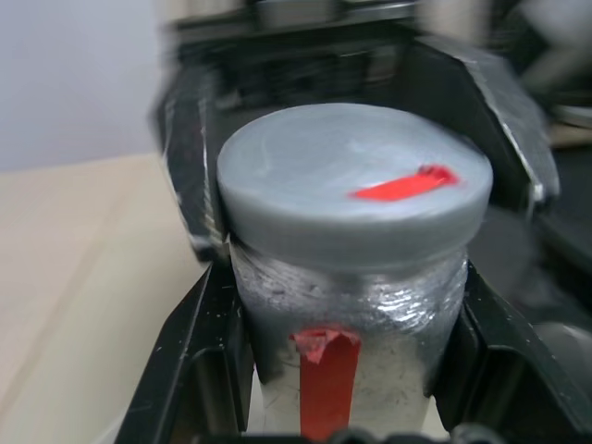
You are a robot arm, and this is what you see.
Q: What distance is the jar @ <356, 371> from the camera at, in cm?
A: 6.2 cm
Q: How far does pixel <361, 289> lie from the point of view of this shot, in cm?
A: 5.5 cm
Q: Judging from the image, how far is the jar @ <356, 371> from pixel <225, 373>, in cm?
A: 2.2 cm
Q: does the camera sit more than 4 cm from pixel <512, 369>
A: yes
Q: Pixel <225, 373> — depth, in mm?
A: 62 mm
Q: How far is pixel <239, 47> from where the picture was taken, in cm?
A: 9.9 cm
